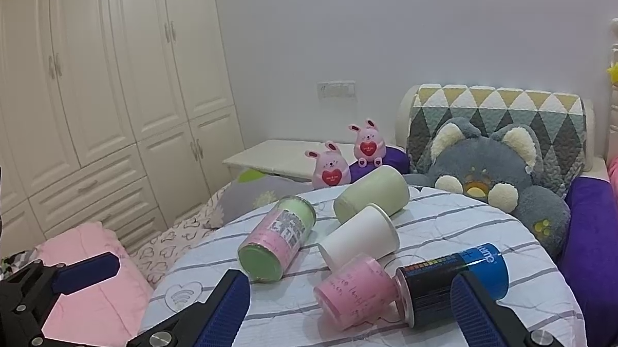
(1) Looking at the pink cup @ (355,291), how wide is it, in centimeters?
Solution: 7.2 cm
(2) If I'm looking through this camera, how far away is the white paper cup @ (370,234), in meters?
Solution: 0.383 m
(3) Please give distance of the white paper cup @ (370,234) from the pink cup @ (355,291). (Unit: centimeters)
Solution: 9.7 cm
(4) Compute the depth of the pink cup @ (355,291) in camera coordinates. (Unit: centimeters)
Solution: 30.1 cm
